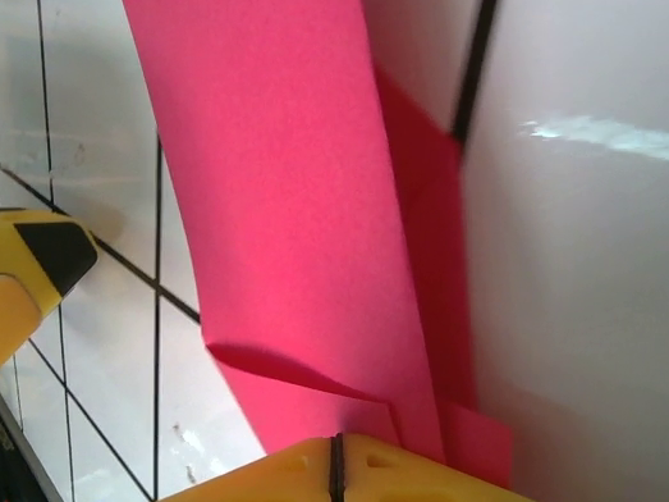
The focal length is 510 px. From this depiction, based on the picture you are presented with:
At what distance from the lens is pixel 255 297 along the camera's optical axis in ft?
0.377

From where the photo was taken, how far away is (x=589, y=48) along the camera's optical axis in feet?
0.227

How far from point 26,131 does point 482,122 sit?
237 millimetres

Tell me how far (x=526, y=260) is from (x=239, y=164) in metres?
0.062

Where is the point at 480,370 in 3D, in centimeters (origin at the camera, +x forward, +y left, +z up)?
(8.8, -2.6, -2.1)

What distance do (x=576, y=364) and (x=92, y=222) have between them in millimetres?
185

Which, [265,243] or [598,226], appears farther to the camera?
[265,243]

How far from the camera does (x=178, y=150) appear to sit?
0.132m

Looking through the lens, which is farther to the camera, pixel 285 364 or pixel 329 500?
pixel 285 364

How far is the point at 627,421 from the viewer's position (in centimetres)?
7.2

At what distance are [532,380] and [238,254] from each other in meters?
0.068

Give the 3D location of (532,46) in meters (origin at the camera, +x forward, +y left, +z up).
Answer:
(0.074, -0.029, 0.029)

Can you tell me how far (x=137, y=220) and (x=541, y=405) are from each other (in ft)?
0.462

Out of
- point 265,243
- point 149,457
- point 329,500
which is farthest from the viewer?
point 149,457

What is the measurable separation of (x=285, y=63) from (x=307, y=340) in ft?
0.174

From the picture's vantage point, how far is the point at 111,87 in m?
0.170

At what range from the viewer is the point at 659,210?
6.6cm

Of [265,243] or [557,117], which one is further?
[265,243]

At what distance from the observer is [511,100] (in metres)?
0.078

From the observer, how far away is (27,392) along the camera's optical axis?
1.083 ft

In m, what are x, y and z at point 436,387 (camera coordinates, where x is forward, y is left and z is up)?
(0.093, -0.019, -0.025)

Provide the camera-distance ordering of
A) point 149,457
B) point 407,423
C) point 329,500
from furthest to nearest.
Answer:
point 149,457, point 407,423, point 329,500

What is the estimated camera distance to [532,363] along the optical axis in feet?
0.265
